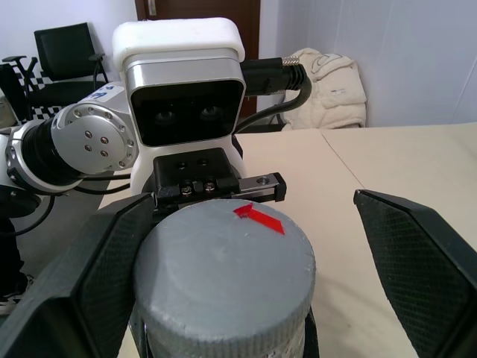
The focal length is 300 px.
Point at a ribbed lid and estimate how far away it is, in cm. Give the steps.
Position in the image: (224, 283)
Opposite edges: (135, 278), (314, 278)
Apparent span = 314 - 135 = 179 px
Physical span ≈ 4.5 cm
Depth = focal length · physical span / apparent span = 300 · 4.5 / 179 = 7.5 cm
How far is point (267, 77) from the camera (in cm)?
14.4
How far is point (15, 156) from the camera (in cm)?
23.7
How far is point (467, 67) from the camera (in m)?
0.738
